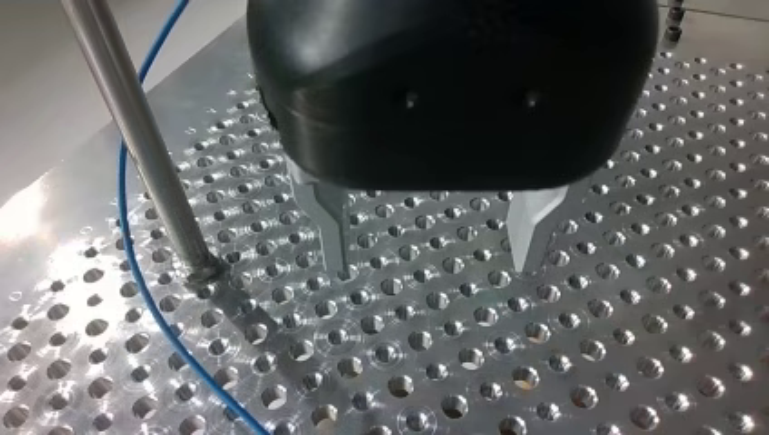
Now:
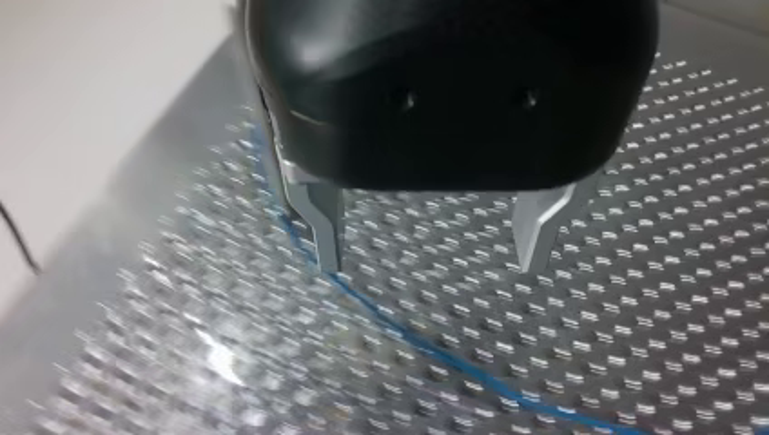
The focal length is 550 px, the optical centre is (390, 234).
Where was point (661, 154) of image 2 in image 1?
[739, 166]
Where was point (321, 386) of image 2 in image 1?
out of view
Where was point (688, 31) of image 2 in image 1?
[731, 36]
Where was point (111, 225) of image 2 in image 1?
out of view
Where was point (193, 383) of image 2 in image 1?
out of view
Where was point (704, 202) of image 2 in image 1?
out of view
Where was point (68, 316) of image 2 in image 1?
out of view
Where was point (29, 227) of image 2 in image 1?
out of view
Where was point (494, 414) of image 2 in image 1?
out of view
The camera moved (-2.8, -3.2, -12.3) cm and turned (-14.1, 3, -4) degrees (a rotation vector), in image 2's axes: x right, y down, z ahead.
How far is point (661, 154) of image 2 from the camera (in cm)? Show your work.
Match in image 1: (739, 166)
Lens distortion: small
With the camera's turn undone = (739, 166) rotated by (14.1, -3, 4) degrees = (727, 51)
Parallax in y = 51 - 154 = -103 px
Pixels from centre = 51 - 234 = -183 px
Depth = (focal length * move down - pixels from centre * move ahead) / parallax = (550 * (-3.2) - (-183) * (-12.3)) / (-103) = (-1760 - 2250.9) / (-103) = -4010.9 / (-103) = 38.9 cm
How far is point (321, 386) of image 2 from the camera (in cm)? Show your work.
Match in image 1: out of view, so can't triangulate
Depth: about 29.8 cm
